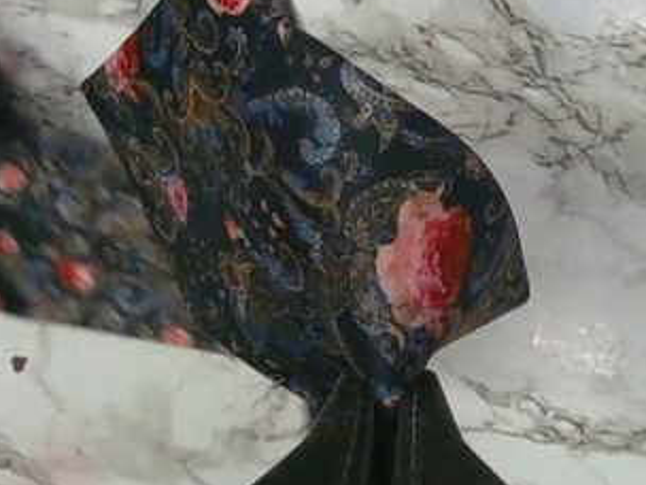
What's the depth of the spot at column 18, row 296 in this frame, in centimeters? Reply in plain English. Roughly 39.1 cm.
Check whether the distance from the camera to the spot at column 494, row 35 exceeds 50 cm. Write 1 for yes and 0 for no. 0
How far back from the lens is the spot at column 402, row 413, in centimeters? Reply in plain English. That's 11.7 cm.
What's the distance from my viewpoint to the spot at column 56, row 400, in centimeters? Reply in plain English. 40.5 cm.
depth check: the spot at column 162, row 469 beyond the spot at column 222, row 15? Write 1 for yes and 0 for no. 1
What's the depth to the spot at column 226, row 64, in centimeters? Reply in plain English. 13.8 cm from the camera.
The spot at column 402, row 413 to the spot at column 56, row 400, how far, in centimeters? Reply in plain English. I get 32.2 cm.
Between the spot at column 226, row 64 and the spot at column 18, row 296, what's the distance, in centimeters? Reply in plain English. approx 28.5 cm
